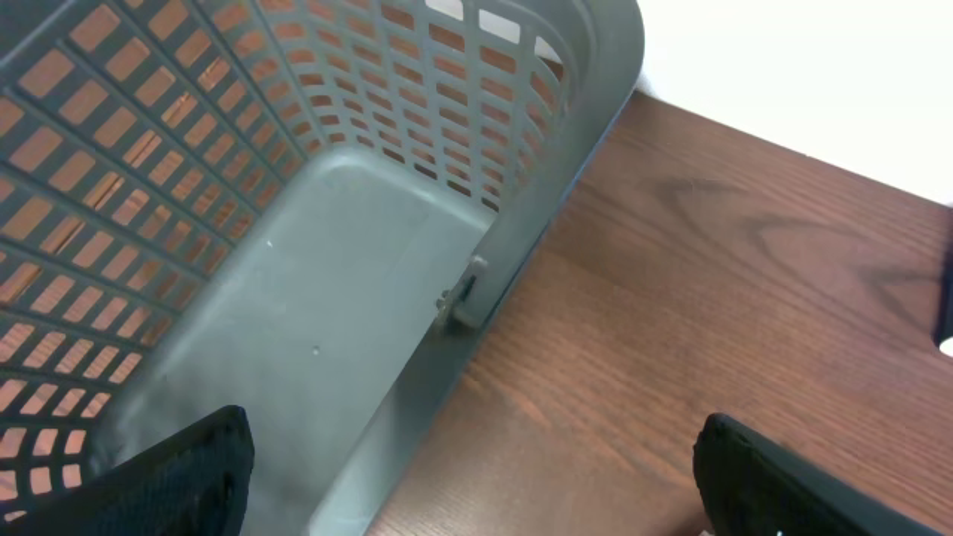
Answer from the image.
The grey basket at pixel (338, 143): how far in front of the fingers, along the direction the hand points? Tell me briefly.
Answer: 39.3 centimeters more.
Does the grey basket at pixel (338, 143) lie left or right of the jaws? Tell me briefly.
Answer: Should be left.
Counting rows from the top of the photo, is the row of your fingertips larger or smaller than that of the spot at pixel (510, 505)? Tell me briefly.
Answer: The row number is smaller for the fingertips.
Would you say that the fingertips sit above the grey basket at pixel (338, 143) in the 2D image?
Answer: No.
